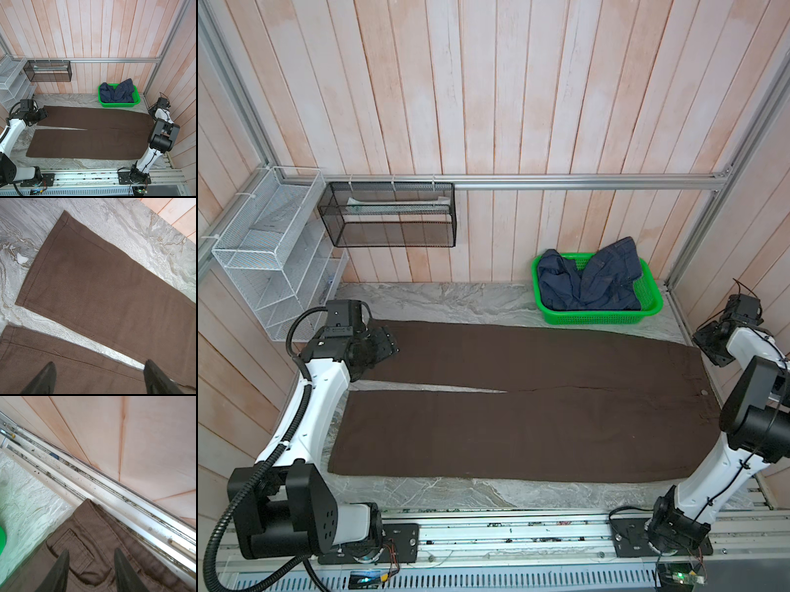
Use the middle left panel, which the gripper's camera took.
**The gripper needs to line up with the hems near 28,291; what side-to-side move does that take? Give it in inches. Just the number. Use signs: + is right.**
-5.4

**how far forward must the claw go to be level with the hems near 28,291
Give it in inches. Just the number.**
6.2

